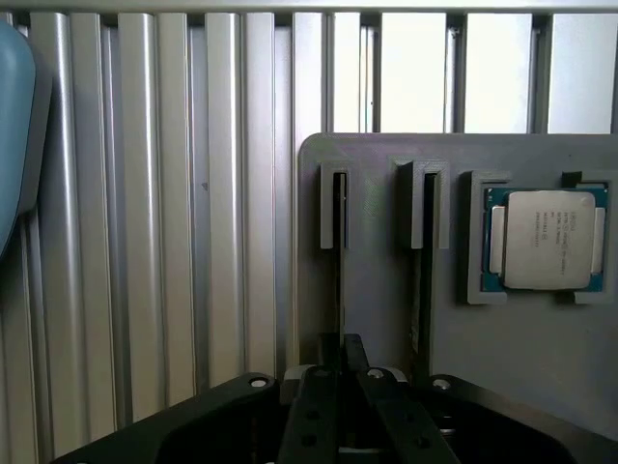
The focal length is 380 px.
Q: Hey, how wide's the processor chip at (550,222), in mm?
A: 38 millimeters
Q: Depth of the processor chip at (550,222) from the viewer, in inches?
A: 6.2 inches
